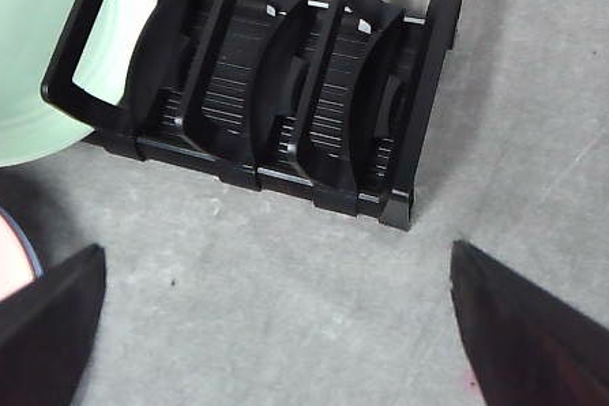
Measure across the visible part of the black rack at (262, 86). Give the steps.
Real size ≈ 17.8 cm
Edge pixels: (74, 5), (435, 91)
Size in pixels = sqrt((435 - 74)^2 + (91 - 5)^2) = 371 px
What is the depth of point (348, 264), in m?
0.319
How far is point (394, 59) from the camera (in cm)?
33.6
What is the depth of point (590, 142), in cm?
31.5
